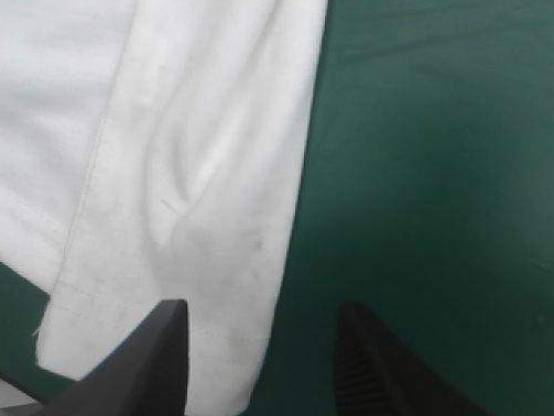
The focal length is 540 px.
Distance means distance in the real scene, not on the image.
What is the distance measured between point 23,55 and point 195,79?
0.061m

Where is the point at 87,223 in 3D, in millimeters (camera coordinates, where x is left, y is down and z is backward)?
(59, 5, -168)

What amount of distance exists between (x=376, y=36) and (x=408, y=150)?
0.098ft

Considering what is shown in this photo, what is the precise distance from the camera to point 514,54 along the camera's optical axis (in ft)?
0.429

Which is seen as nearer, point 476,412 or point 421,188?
point 476,412

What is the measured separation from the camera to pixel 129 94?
0.158m

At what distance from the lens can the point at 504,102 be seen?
133 millimetres

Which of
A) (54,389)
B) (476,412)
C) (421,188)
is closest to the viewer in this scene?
(476,412)

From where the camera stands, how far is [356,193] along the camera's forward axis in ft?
0.477

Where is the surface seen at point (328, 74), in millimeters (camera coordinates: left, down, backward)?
(-14, -35, -143)

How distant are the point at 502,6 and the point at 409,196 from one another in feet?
0.163

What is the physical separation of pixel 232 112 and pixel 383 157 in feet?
0.140

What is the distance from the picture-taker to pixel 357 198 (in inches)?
5.73

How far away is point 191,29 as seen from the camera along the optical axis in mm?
149

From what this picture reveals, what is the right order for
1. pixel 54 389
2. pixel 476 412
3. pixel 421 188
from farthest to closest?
1. pixel 54 389
2. pixel 421 188
3. pixel 476 412

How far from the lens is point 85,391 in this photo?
0.081 m

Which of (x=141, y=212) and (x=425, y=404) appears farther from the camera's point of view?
(x=141, y=212)

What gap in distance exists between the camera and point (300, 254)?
0.499ft

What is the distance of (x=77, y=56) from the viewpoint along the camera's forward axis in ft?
0.535

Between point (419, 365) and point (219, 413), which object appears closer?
point (419, 365)

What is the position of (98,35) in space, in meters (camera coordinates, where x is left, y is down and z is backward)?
(0.053, -0.051, -0.160)

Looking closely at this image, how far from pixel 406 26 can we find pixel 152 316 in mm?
92

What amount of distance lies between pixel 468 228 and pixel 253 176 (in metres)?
0.057
